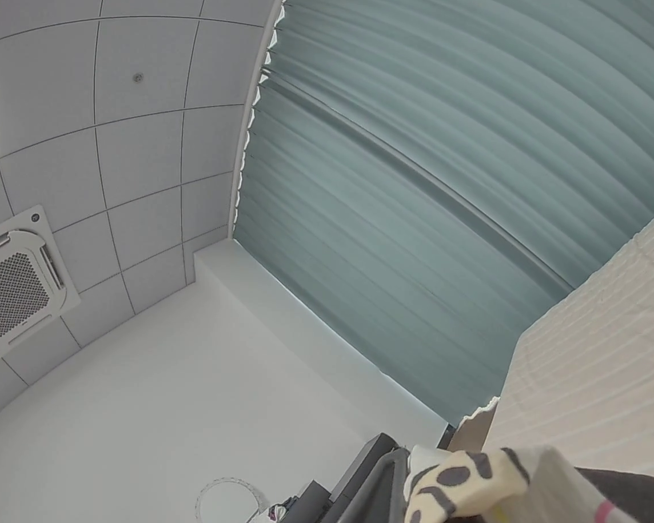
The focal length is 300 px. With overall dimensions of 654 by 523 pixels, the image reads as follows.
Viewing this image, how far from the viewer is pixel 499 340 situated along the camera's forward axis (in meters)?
1.632

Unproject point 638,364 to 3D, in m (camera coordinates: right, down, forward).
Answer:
(0.710, 0.224, 0.410)

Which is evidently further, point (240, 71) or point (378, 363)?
point (378, 363)

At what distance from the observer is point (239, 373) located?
8.383ft

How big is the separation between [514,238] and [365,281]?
1.135 metres

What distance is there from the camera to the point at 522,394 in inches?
33.89

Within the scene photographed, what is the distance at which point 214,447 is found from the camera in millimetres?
2066

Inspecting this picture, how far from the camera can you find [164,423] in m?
2.111

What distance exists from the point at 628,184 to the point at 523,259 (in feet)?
2.193

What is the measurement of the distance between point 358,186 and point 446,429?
2.129 metres

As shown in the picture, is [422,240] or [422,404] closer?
[422,240]

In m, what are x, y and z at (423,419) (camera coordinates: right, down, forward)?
(0.783, 1.359, 2.214)

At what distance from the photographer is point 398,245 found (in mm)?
1895

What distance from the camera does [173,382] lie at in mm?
2367

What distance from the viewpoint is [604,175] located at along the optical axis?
95.7cm

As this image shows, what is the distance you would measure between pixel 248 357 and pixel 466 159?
2.397m

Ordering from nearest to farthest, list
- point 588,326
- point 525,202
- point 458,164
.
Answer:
point 588,326
point 525,202
point 458,164

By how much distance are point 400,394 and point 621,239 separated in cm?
205.2

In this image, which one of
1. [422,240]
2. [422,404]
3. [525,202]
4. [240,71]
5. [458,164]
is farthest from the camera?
[422,404]

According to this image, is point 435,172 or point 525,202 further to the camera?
point 435,172

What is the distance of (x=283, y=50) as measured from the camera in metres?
1.937

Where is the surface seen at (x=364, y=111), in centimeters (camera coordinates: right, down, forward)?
(19.1, -90.4, 170.7)

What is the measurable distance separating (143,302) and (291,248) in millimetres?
1555
